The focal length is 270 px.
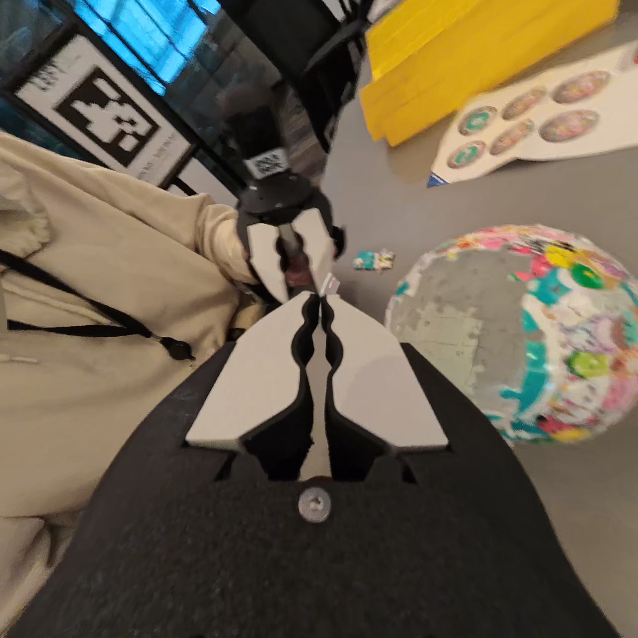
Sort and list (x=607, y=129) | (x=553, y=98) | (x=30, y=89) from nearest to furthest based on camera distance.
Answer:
(x=607, y=129) → (x=553, y=98) → (x=30, y=89)

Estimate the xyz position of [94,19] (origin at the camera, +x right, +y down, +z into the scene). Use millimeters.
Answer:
(-3377, -4500, 4021)

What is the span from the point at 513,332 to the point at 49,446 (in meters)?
0.41

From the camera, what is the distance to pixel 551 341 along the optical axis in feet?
0.35

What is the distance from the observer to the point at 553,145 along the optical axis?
27.8cm

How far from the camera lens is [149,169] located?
27.52 inches

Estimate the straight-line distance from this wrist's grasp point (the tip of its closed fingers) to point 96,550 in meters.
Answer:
0.12

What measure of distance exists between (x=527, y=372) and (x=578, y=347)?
0.02 m

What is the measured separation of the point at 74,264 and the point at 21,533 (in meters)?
0.28

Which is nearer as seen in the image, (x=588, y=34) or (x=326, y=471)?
(x=326, y=471)

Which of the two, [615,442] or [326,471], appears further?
[326,471]

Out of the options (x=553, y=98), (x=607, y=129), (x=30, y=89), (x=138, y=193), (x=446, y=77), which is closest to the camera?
(x=607, y=129)

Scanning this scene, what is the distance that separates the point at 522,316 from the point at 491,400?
40mm

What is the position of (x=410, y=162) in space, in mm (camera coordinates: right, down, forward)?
(140, -240, 410)

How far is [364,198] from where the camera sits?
0.44m

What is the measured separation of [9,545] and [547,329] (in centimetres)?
42.1

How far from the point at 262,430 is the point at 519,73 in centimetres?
53.5

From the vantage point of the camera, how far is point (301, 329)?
0.10 m

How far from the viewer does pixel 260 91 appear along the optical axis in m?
0.20

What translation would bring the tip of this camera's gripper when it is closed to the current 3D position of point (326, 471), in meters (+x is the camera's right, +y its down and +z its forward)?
(0.008, 0.162, 0.124)

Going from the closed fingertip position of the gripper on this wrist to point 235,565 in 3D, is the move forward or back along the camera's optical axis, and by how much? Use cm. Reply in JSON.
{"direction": "back", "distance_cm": 10.1}

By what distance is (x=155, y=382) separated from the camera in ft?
1.22

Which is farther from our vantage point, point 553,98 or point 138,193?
point 138,193

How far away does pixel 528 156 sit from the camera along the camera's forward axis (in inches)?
11.11

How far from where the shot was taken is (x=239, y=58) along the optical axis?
3.66m

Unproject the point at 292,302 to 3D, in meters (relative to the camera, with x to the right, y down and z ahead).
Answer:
(-0.011, -0.007, 0.117)

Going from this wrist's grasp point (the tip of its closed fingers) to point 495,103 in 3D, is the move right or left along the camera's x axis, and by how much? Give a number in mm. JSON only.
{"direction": "right", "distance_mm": 234}
